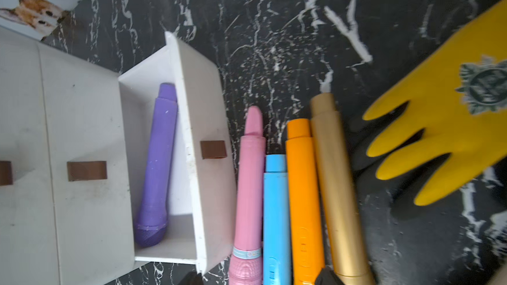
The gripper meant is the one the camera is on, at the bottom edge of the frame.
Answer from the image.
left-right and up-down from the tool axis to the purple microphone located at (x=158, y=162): Left 16.0 cm and down 3.5 cm.
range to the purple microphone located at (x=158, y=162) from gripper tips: 26.5 cm.
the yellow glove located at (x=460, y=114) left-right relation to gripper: Right.
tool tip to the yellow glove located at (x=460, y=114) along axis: 9.9 cm.
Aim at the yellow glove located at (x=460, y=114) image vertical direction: Up.
